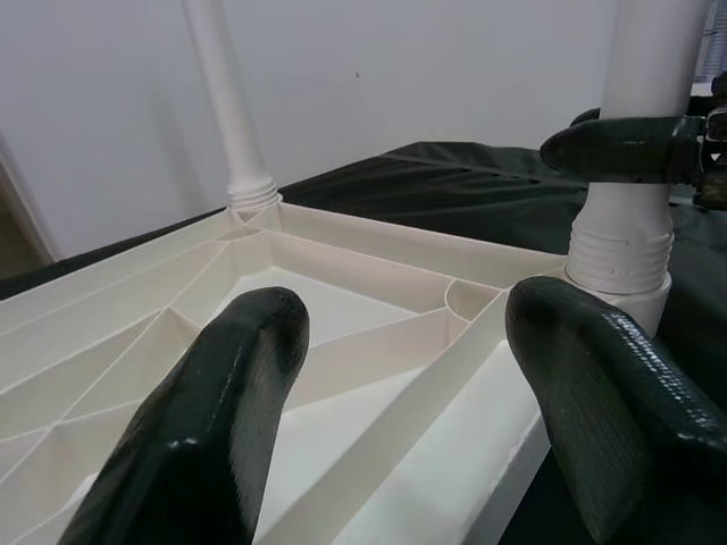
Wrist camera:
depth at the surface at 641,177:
23.0 cm
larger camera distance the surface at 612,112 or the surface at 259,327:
the surface at 612,112
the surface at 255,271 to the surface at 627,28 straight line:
30.5 cm
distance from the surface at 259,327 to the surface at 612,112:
24.2 cm
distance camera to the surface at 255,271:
39.6 cm
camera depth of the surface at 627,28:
22.9 cm
